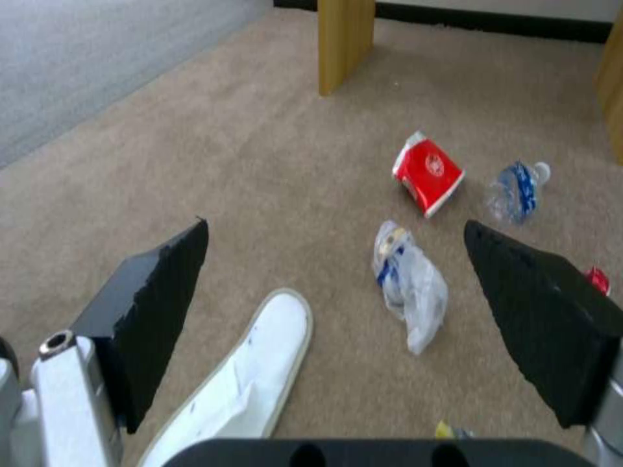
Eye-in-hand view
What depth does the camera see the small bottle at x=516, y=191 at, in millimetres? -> 509 mm
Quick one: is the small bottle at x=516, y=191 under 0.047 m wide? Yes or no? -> no
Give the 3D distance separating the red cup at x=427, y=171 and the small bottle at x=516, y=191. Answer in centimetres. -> 14.2 cm
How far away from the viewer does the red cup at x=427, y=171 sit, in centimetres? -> 55.3 cm
